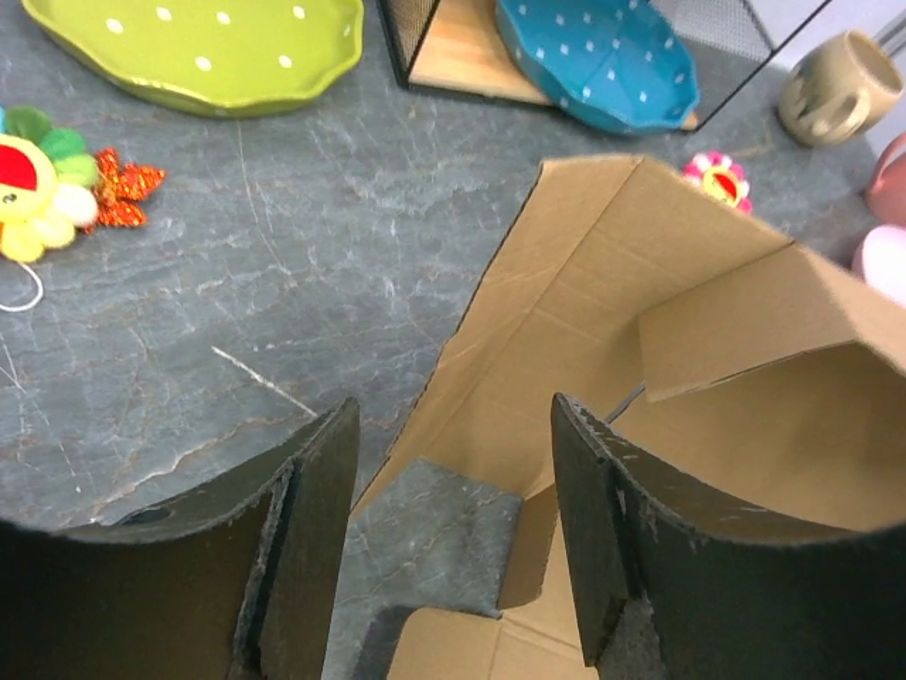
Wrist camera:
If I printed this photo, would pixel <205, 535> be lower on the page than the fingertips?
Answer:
Yes.
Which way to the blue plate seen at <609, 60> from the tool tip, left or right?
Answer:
From what I can see, right.
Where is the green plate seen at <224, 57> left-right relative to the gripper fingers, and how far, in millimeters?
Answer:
For the green plate seen at <224, 57>: 138 millimeters left.
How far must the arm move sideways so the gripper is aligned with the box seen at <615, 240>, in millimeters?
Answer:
Close to 55 millimeters right.
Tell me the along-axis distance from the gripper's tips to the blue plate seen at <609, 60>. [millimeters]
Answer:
Something like 401 millimeters.
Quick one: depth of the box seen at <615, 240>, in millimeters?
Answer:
The box seen at <615, 240> sits about 192 millimeters away.
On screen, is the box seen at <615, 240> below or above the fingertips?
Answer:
The box seen at <615, 240> appears above the fingertips in the shot.
